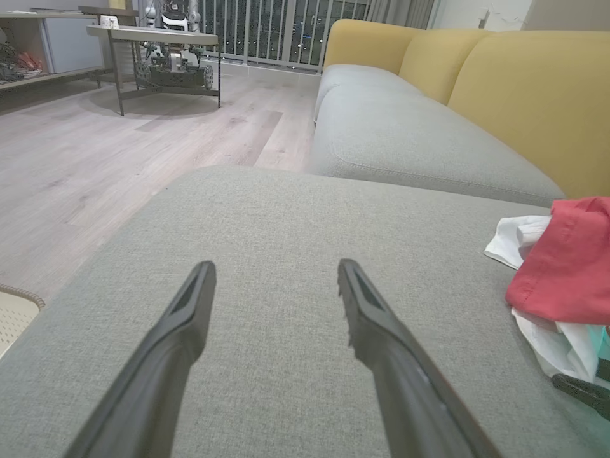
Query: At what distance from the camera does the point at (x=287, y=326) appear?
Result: Around 0.243m
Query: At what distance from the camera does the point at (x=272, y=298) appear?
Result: Around 0.262m
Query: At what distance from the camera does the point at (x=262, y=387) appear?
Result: Around 0.206m
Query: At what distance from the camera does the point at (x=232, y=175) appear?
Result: Around 0.468m
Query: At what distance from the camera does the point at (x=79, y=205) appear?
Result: Around 0.946m
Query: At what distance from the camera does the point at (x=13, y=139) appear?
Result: Around 1.255m
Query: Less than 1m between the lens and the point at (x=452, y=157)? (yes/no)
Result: Yes
